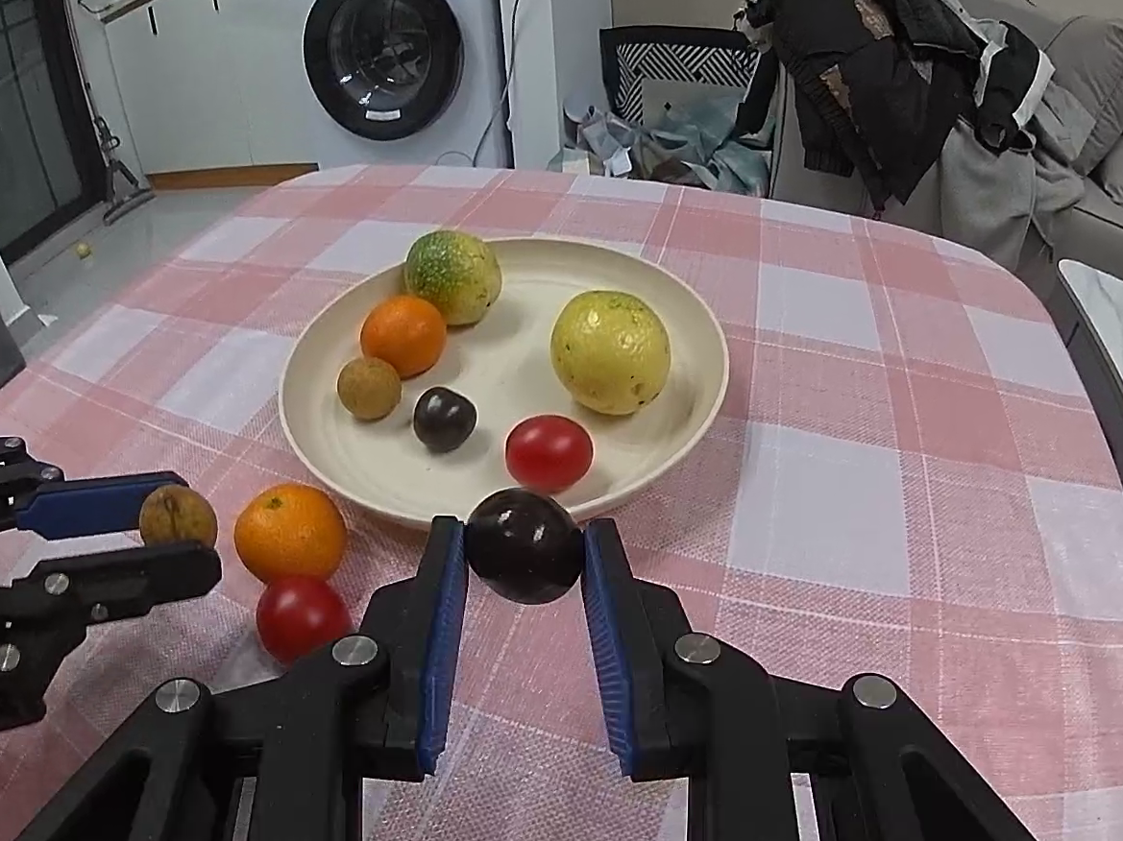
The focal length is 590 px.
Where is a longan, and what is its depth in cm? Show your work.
Pixel: (370, 387)
Edges: (344, 364), (392, 412)
Size in pixels = sqrt((392 - 344)^2 + (412 - 364)^2) = 68 px
Actual size ≈ 2.7 cm
Distance from the camera = focal length * actual size / size in pixels = 590 * 2.7 / 68 = 23.4 cm
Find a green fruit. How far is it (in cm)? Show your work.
Pixel: (453, 276)
Edges: (417, 240), (491, 305)
Size in pixels = sqrt((491 - 417)^2 + (305 - 240)^2) = 98 px
Actual size ≈ 4.7 cm
Distance from the camera = focal length * actual size / size in pixels = 590 * 4.7 / 98 = 28.3 cm
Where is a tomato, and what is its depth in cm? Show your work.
Pixel: (548, 451)
Edges: (518, 423), (577, 482)
Size in pixels = sqrt((577 - 518)^2 + (482 - 423)^2) = 83 px
Actual size ≈ 2.7 cm
Distance from the camera = focal length * actual size / size in pixels = 590 * 2.7 / 83 = 19.2 cm
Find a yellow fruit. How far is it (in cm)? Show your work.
Pixel: (610, 352)
Edges: (610, 290), (610, 417)
Size in pixels = 417 - 290 = 127 px
Actual size ≈ 4.8 cm
Distance from the camera = focal length * actual size / size in pixels = 590 * 4.8 / 127 = 22.3 cm
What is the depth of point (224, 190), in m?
1.650
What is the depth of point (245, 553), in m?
0.165
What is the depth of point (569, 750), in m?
0.141
